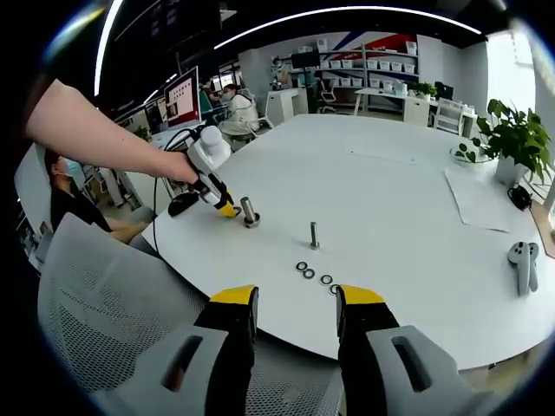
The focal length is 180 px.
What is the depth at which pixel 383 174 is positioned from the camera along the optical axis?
0.472 m

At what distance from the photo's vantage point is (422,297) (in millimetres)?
205

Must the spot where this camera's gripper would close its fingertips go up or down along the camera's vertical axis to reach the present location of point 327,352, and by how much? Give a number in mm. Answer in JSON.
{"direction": "down", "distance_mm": 144}

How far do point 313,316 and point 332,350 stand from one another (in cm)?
6.2

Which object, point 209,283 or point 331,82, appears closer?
point 209,283

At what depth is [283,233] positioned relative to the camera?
36.7 cm

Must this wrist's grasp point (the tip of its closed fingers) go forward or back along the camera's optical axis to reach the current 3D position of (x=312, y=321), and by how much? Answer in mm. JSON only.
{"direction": "forward", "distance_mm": 97}

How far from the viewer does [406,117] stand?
2.214 m

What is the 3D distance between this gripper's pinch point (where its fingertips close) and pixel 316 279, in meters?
0.168

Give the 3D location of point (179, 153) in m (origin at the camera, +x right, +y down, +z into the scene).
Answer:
(-0.219, -0.102, 0.307)

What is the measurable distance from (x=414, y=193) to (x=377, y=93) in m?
2.768

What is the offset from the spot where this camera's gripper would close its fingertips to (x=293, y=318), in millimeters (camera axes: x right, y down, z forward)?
(-5, 112, 104)

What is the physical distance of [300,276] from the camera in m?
0.286

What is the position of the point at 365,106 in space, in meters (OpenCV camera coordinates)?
(2.131, -2.775, 4.256)

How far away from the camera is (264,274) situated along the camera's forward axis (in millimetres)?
300

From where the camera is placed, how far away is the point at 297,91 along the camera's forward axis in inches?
138.38

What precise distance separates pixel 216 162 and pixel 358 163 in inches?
16.54

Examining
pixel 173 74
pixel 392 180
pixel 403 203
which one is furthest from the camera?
pixel 173 74

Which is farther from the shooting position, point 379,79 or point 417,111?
point 379,79

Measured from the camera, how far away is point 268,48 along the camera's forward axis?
4.146 m

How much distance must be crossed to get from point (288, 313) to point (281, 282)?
0.056m

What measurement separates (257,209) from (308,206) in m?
0.124

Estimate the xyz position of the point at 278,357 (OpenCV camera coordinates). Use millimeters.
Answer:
(-15, 212, 187)

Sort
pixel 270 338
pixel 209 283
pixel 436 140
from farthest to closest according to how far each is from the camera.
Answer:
1. pixel 436 140
2. pixel 209 283
3. pixel 270 338

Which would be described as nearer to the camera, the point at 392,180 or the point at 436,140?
the point at 392,180

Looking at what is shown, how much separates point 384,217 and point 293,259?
0.696ft

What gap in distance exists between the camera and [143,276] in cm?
25.9
